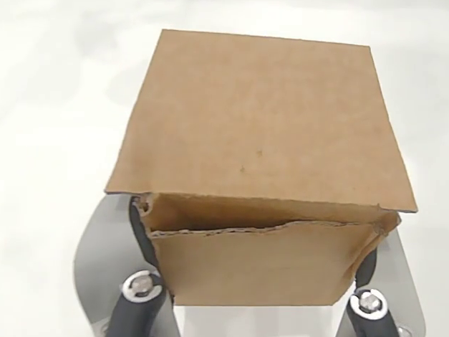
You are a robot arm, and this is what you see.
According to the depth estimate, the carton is 94 mm from the camera.
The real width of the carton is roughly 80 mm.
